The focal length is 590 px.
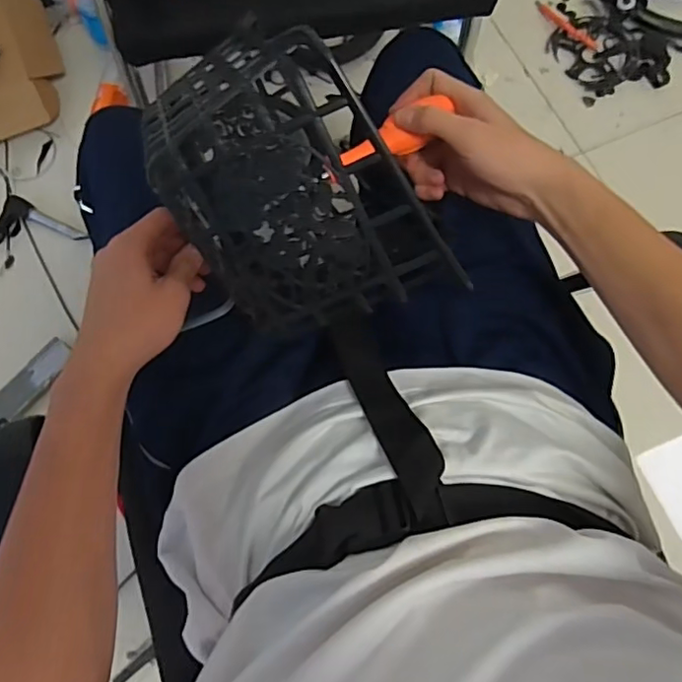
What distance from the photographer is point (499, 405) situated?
428 millimetres

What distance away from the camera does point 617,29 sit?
119.2cm

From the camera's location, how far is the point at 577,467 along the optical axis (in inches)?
15.59

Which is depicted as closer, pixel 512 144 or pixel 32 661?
pixel 32 661

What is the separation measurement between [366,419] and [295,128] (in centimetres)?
20.1

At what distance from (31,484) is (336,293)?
216 millimetres

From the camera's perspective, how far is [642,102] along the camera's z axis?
1175 millimetres

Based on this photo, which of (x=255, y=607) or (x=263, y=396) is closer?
(x=255, y=607)

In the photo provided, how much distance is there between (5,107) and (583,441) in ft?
3.72

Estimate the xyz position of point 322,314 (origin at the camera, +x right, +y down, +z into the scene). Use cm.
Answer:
(-1.3, -1.8, 38.9)

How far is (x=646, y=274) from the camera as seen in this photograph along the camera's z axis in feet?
1.23

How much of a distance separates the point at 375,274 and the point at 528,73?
1022 mm

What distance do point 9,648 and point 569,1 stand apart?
142.6cm

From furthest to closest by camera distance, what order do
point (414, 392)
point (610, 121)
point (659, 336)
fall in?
point (610, 121) > point (414, 392) > point (659, 336)

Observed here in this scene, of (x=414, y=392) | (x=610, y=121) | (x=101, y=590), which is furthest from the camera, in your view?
(x=610, y=121)

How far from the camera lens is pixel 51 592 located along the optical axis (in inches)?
12.44

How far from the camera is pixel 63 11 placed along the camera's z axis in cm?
114.7

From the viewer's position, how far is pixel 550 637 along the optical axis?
279 mm

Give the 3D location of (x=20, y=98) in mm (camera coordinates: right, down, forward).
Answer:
(-614, -464, 1042)

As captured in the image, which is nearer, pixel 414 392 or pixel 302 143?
pixel 302 143

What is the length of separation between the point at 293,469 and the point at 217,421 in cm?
8.5

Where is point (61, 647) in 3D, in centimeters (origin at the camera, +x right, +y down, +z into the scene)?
(-14.4, 15.6, 30.8)

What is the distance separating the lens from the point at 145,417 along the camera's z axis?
0.47 metres
